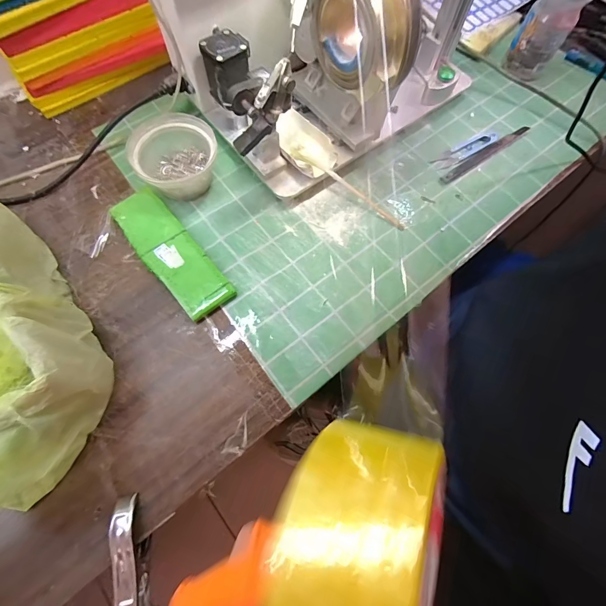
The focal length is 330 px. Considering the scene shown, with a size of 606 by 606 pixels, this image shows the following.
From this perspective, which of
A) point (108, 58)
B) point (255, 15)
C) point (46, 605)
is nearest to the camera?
point (46, 605)

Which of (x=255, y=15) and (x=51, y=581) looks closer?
(x=51, y=581)

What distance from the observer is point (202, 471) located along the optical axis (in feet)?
1.025

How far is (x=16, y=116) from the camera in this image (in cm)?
46.4

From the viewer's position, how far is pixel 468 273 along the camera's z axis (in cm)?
47.1

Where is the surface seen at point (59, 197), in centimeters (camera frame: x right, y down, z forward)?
(-30.4, -13.2, 41.7)

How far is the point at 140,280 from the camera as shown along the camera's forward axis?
380 mm

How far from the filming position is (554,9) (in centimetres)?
43.2

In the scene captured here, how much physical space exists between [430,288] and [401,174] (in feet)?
0.543

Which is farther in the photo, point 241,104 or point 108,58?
point 108,58

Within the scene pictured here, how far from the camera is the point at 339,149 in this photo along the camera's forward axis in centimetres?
42.4

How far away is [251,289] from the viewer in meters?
0.378

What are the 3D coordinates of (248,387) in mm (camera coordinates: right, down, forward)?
(-55, 86, 340)

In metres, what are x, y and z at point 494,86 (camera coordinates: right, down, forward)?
(0.290, -0.327, 0.504)

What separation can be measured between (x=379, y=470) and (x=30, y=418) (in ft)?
0.841

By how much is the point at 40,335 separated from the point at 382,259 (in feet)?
1.112

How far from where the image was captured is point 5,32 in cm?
37.9

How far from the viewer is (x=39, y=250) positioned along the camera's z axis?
0.376m

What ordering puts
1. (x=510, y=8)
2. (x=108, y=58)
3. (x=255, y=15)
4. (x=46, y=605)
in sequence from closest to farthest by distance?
(x=46, y=605)
(x=255, y=15)
(x=108, y=58)
(x=510, y=8)

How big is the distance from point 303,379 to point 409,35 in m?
0.332

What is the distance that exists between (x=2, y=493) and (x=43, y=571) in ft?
0.384

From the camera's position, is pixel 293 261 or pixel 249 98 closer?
pixel 249 98

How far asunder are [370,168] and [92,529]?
0.492 meters
